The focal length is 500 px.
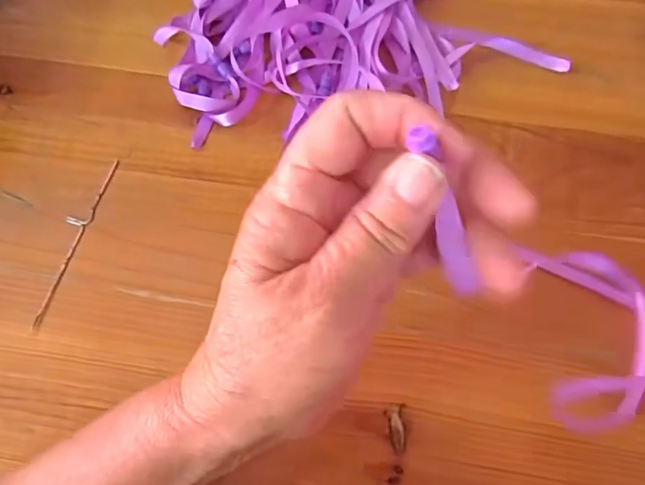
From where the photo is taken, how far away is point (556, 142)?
349 millimetres

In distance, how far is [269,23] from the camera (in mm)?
365

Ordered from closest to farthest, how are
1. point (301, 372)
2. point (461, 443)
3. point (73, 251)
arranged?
point (301, 372) → point (461, 443) → point (73, 251)

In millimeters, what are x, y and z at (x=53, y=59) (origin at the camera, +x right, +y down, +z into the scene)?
(-202, -137, 375)

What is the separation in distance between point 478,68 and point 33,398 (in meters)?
0.366

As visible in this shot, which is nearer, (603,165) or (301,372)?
(301,372)

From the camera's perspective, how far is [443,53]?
357mm

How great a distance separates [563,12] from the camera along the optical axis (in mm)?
387

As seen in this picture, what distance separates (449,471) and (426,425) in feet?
0.090

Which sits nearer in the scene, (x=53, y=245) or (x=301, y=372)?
(x=301, y=372)

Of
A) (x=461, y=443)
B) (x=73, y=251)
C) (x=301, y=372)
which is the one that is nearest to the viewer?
(x=301, y=372)

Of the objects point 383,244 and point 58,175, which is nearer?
point 383,244

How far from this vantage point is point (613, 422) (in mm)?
276

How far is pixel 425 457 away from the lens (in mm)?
283

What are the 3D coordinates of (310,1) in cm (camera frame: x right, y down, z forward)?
(-0.9, -18.3, 38.0)

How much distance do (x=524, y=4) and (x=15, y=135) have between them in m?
0.395

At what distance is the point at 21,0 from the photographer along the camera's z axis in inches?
15.89

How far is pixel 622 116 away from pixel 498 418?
23.4 cm

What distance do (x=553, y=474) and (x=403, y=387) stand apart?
0.096 meters

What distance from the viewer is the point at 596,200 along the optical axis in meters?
0.337

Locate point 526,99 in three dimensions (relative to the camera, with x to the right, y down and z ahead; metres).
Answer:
(0.148, -0.104, 0.363)

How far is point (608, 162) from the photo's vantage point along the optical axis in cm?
34.7

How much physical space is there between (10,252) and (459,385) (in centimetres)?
29.3
